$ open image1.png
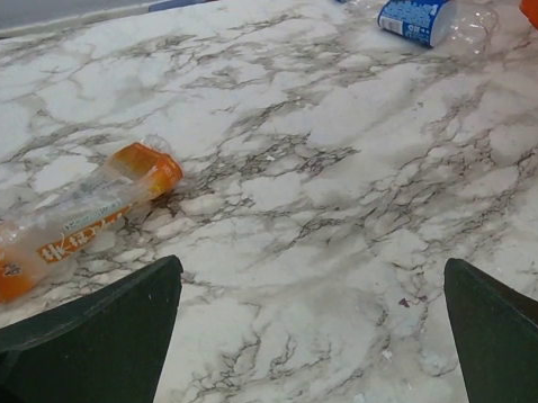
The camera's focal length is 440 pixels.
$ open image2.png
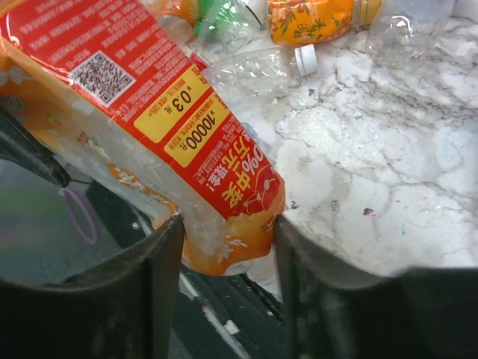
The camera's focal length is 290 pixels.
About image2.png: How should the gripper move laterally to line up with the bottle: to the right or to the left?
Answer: right
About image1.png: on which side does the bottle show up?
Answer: left
